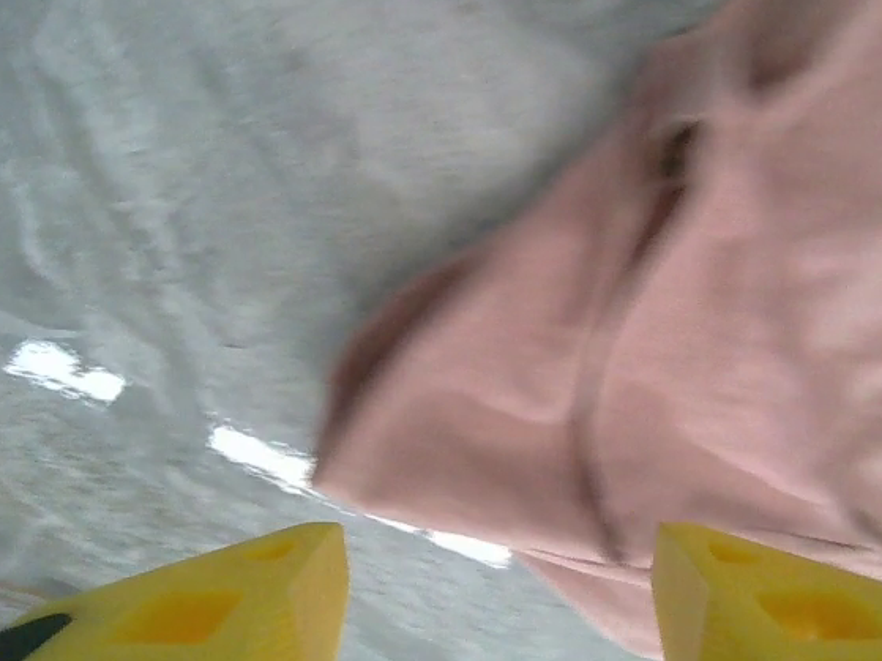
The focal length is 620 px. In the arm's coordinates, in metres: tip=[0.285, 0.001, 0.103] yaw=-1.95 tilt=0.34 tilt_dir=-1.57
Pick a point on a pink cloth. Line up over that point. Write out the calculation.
Pink cloth: pixel (726, 332)
Where the gripper would land: (416, 386)
Offset right in the picture: about 0.098 m
Offset up in the picture: about -0.001 m
Picture right, in the arm's axes = (cos(yaw), sin(yaw)) = (cos(-1.95), sin(-1.95)) = (-0.370, -0.929)
Picture up, in the arm's axes = (-sin(yaw), cos(yaw)) = (0.929, -0.370)
Move = offset right * picture right + offset up * picture up = 0.098 * (-0.370, -0.929) + (-0.001) * (0.929, -0.370) = (-0.037, -0.091) m
Goal = tip + move = (0.285, 0.001) + (-0.037, -0.091) = (0.248, -0.090) m
Distance to move = sqrt((-0.037)^2 + (-0.091)^2) = 0.098 m
Lined up before moving (within 0.02 m)? 0.098 >= 0.02, so no
